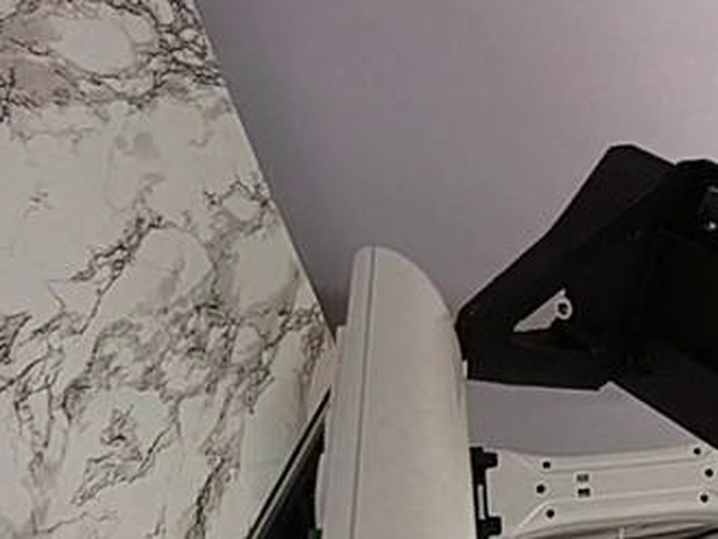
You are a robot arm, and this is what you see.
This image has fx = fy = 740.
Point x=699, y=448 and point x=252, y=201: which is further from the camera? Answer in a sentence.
Of point x=699, y=448 and point x=252, y=201, the one farther from the camera is point x=252, y=201.
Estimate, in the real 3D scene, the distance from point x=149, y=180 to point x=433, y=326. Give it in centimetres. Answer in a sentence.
Measured in 3D, the distance from point x=149, y=180 to point x=433, y=326 is 39.2 centimeters.
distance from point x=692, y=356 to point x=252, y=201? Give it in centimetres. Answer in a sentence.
From point x=692, y=356 to point x=252, y=201 it is 46.0 centimeters.
